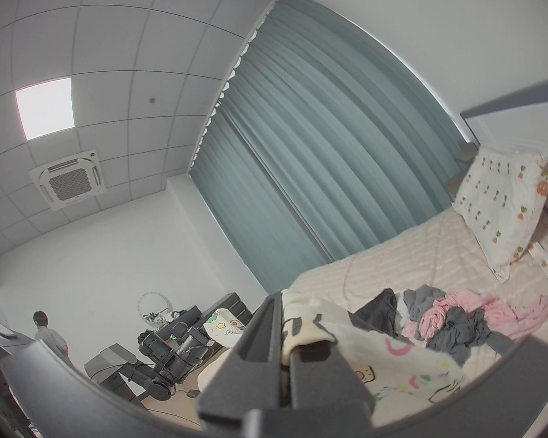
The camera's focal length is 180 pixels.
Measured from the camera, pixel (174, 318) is 218.9 centimeters away.
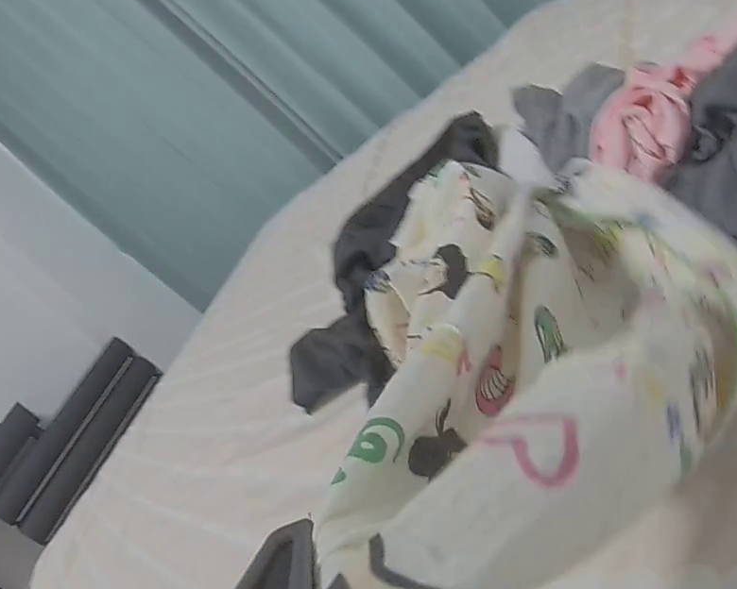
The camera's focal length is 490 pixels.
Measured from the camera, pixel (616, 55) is 56.4 centimeters away.
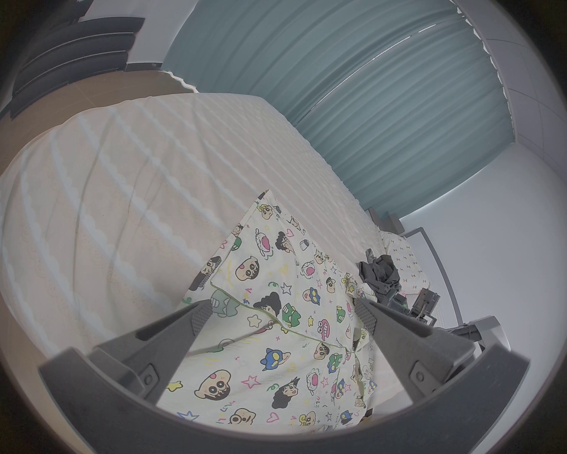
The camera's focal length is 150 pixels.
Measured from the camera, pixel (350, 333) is 34.6 centimeters away.
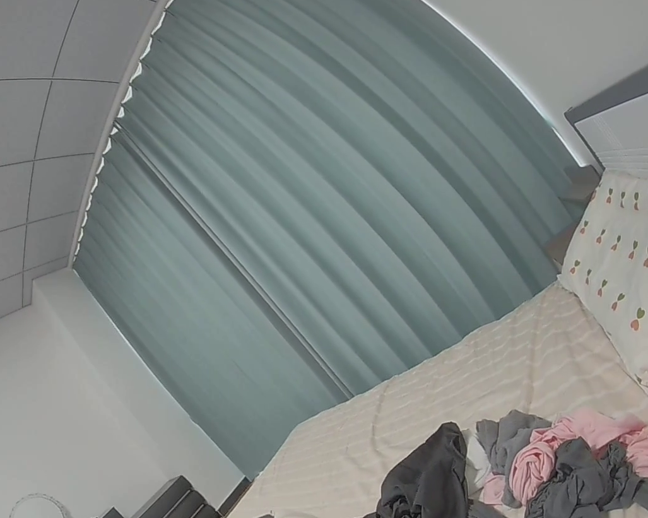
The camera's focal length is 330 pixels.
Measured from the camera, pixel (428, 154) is 150.8 centimeters away.
